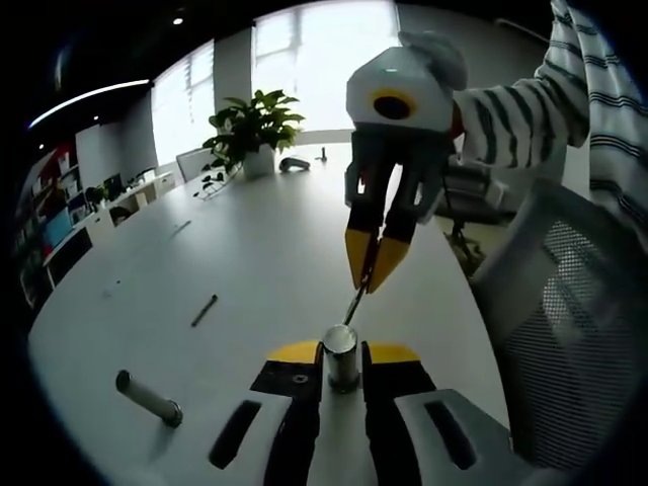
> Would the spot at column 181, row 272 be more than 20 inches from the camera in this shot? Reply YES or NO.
NO
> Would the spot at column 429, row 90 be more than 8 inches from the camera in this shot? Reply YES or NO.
NO
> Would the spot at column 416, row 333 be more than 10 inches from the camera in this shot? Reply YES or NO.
NO
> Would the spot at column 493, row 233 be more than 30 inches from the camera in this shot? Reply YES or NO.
YES
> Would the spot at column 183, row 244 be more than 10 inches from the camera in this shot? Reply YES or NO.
YES
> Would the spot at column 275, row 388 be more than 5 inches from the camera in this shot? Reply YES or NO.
NO
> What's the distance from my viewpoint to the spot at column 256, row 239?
Around 13.7 inches.
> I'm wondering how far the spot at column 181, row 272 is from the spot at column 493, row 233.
They're about 84.9 inches apart.
